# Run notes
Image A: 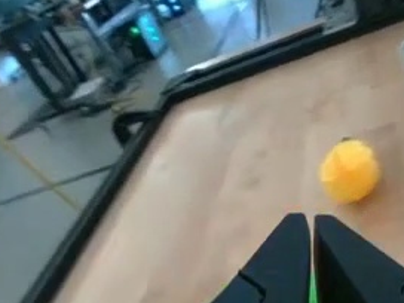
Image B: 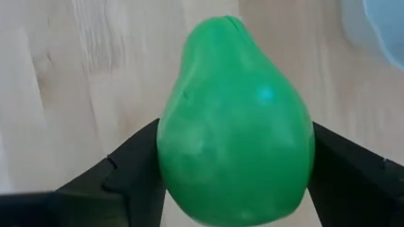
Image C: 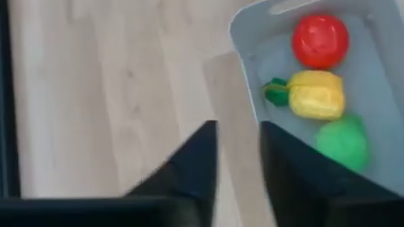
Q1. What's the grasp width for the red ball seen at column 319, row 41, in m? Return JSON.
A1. {"value_m": 0.05}

